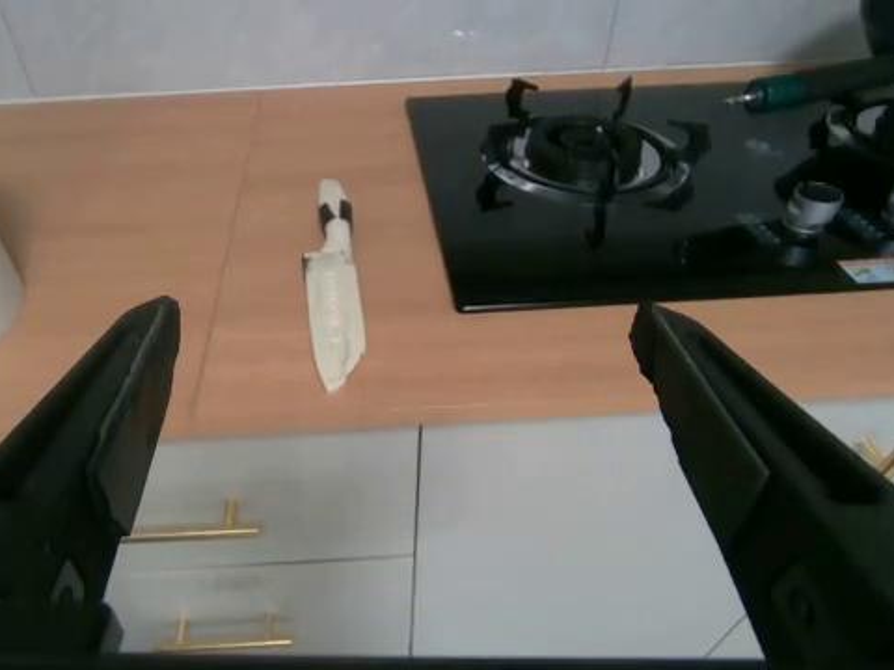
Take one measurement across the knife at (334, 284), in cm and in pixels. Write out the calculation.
Real size ≈ 4.1 cm
Edges: (305, 288), (355, 282)
Size in the image = √((355 − 305)² + (288 − 282)²) = 50 px
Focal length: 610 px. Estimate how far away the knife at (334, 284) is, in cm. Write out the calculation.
Depth = focal length × real size / size in the image = 610 × 4.1 / 50 = 50.0 cm
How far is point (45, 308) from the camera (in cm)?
50.7
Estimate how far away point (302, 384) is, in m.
0.441
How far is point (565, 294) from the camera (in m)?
0.506
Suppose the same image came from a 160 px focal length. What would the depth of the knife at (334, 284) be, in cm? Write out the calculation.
Depth = focal length × real size / size in the image = 160 × 4.1 / 50 = 13.1 cm
